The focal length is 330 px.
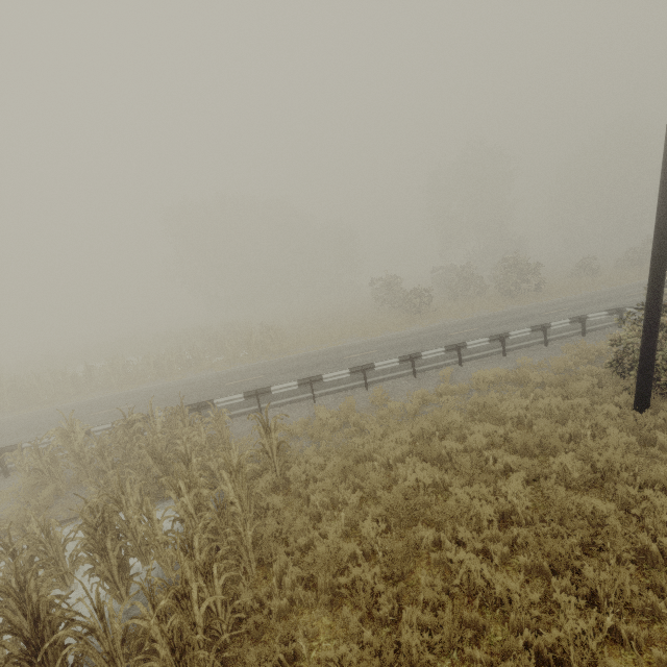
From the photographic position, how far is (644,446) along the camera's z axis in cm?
725

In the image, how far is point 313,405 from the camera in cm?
1214

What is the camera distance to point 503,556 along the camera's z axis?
516 cm

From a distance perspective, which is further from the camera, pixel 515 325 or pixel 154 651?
pixel 515 325

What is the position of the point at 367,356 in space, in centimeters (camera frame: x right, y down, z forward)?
(166, 115, 1631)

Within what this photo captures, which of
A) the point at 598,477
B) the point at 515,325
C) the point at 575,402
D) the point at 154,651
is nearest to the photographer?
the point at 154,651

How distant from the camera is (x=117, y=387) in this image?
19.6 metres

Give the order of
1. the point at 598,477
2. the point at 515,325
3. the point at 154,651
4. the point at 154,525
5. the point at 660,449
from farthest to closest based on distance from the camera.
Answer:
1. the point at 515,325
2. the point at 660,449
3. the point at 598,477
4. the point at 154,525
5. the point at 154,651

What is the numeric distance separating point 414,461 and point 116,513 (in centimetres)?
598

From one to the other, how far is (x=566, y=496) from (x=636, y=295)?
19828 millimetres

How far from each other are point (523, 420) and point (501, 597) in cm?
555

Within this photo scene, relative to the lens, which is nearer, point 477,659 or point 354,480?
point 477,659

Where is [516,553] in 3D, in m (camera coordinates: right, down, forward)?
(2.90, 3.49, 5.29)

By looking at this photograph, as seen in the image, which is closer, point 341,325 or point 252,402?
point 252,402

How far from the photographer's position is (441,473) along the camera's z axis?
7.03m

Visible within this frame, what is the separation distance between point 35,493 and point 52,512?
1398 mm

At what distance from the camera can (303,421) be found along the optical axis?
34.6 ft

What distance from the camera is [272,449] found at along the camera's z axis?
7902 mm

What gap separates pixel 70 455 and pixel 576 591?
11251 mm
